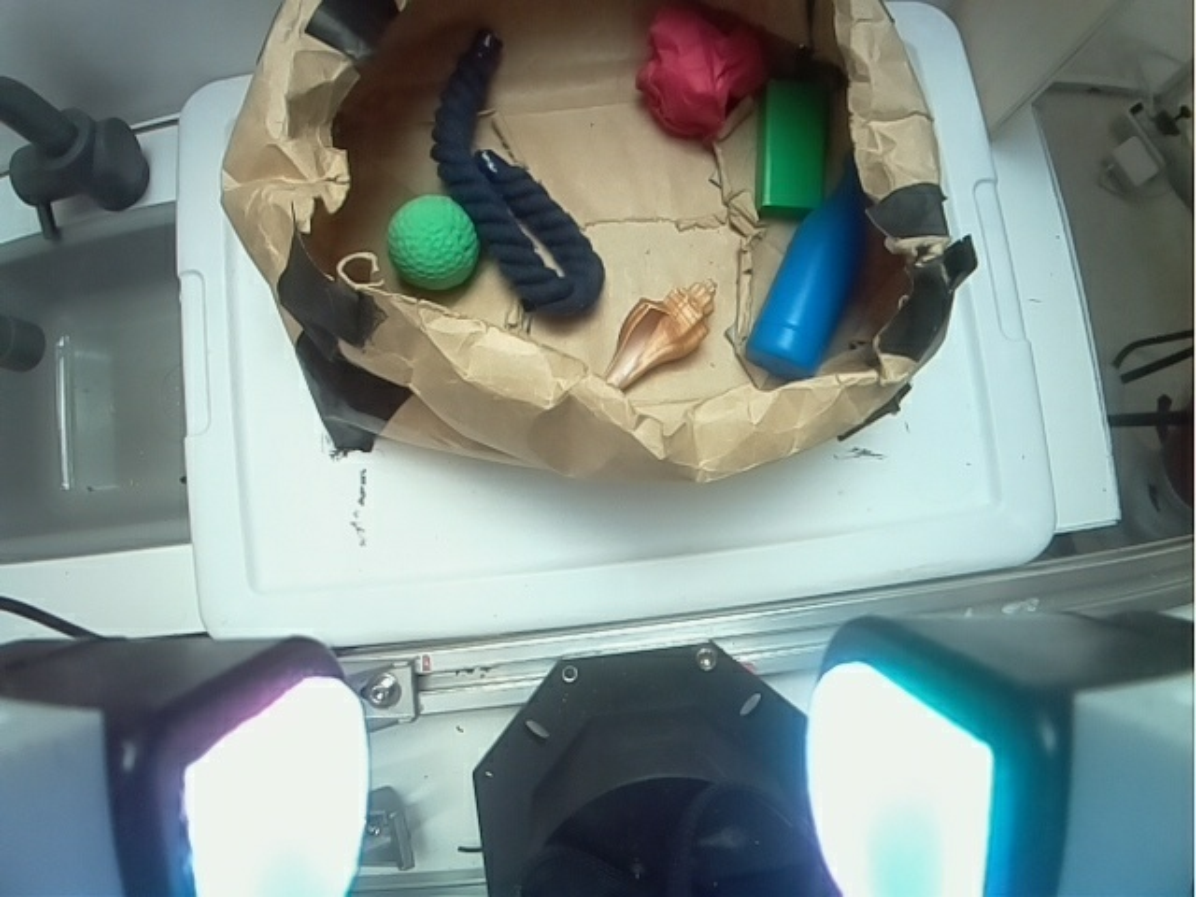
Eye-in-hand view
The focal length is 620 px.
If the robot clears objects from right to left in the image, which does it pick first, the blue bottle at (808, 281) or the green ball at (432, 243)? the blue bottle
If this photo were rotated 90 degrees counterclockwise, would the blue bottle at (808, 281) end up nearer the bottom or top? top
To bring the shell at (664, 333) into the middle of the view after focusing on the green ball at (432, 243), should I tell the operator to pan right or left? right
